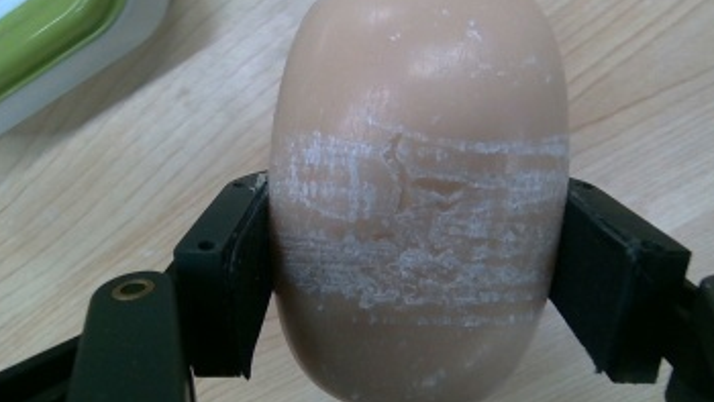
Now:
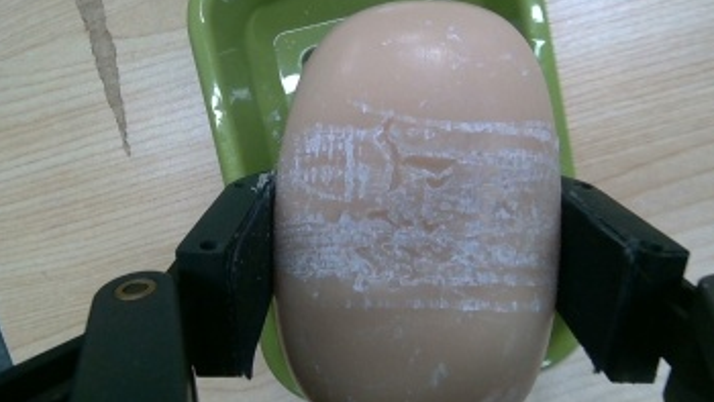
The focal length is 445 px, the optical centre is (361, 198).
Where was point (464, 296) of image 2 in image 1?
moved
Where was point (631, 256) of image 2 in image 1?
on the gripper
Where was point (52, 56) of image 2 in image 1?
out of view
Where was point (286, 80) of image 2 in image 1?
out of view
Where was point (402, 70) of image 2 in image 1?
moved
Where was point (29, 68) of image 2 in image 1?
out of view
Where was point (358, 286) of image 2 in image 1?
moved
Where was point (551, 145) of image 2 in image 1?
moved
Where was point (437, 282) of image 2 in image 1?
moved
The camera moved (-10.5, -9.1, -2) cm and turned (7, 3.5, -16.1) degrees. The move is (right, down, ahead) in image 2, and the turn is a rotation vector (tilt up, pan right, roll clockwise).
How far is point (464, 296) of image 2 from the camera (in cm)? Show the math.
Same point in image 1: it moved, so can't triangulate
Depth by eye ≈ 6.8 cm
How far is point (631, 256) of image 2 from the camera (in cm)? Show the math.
Same point in image 1: it moves with the camera, so can't triangulate
Depth by eye ≈ 6.5 cm
